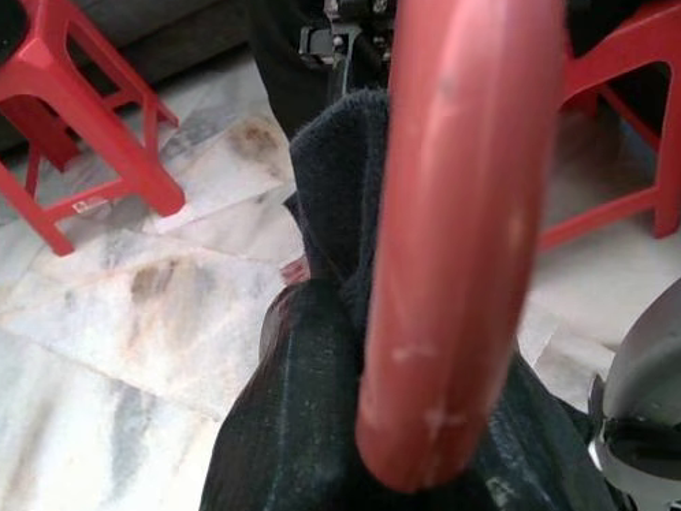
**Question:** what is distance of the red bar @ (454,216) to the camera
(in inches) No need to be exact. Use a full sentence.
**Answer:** Relative to the camera, the red bar @ (454,216) sits at a depth of 2 in.

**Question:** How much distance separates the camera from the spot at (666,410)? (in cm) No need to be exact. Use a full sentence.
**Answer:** Looking through the camera, the spot at (666,410) is about 39 cm away.

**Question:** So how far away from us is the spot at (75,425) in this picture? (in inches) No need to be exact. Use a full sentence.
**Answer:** The camera is separated from the spot at (75,425) by 39 in.

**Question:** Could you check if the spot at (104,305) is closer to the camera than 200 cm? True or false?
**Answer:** True

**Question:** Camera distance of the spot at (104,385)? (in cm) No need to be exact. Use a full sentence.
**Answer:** From where the picture was taken, the spot at (104,385) is about 102 cm away.

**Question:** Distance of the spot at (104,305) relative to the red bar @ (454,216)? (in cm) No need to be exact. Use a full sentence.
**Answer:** The estimated distance from the spot at (104,305) to the red bar @ (454,216) is 118 cm.

